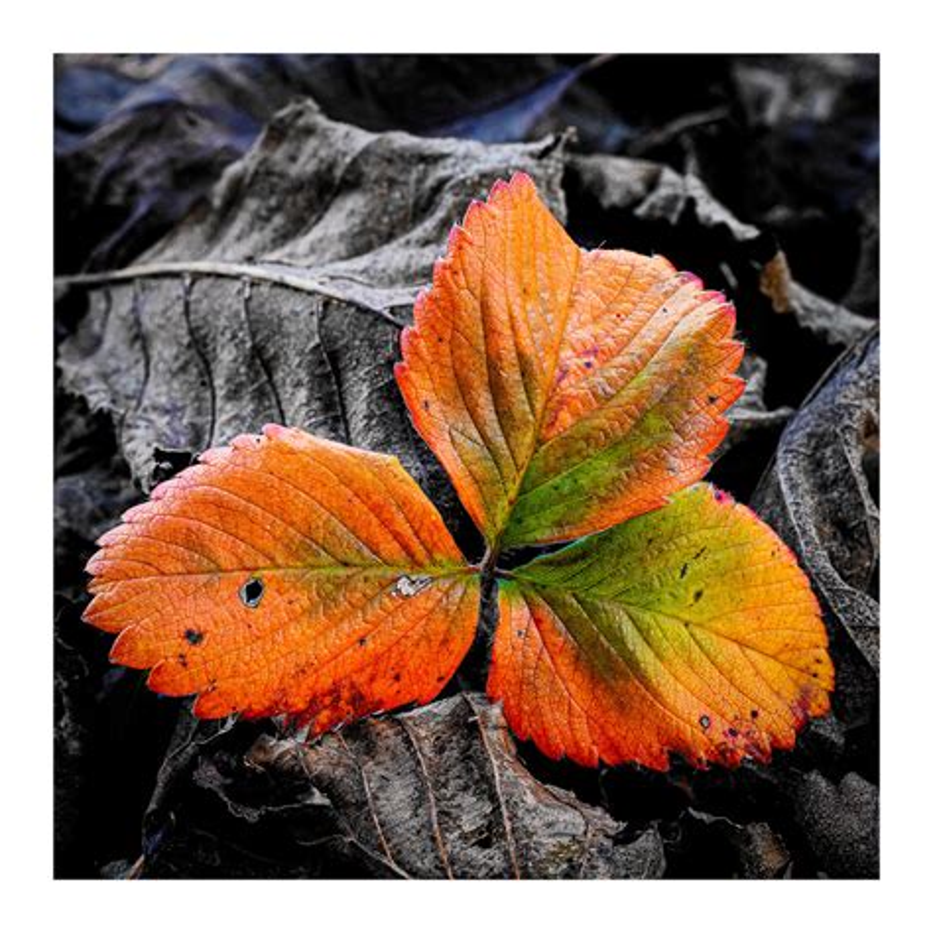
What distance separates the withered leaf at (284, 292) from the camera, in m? Roughly 0.218 metres
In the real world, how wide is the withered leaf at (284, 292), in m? Roughly 0.054 metres
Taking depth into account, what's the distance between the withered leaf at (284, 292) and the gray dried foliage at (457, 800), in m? Roughly 0.076 metres
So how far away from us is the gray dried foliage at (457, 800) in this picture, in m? Roughly 0.186 metres
